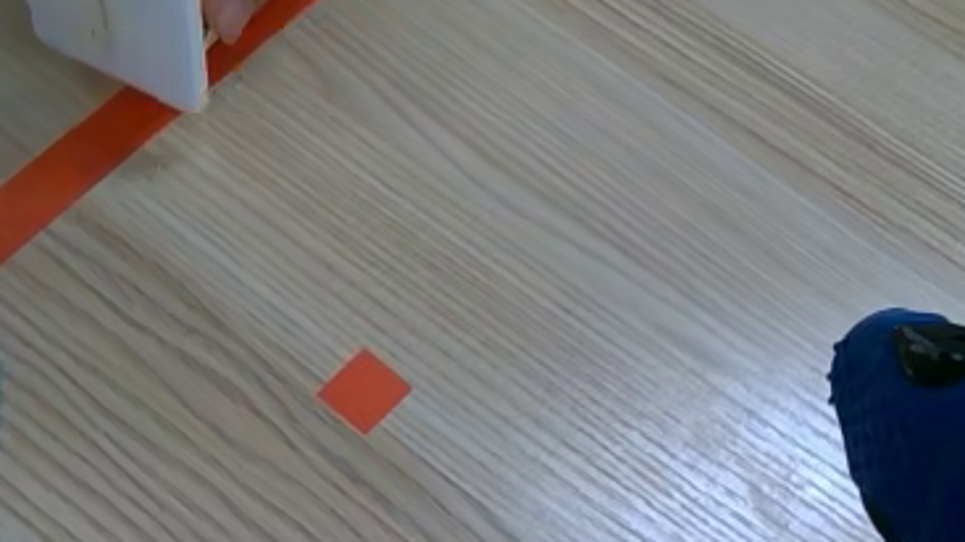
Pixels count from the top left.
Guess how far the small orange square at [364, 390] is from the lens.
Approx. 299mm.
is the small orange square at [364, 390] over 40mm wide
True or false?
False.
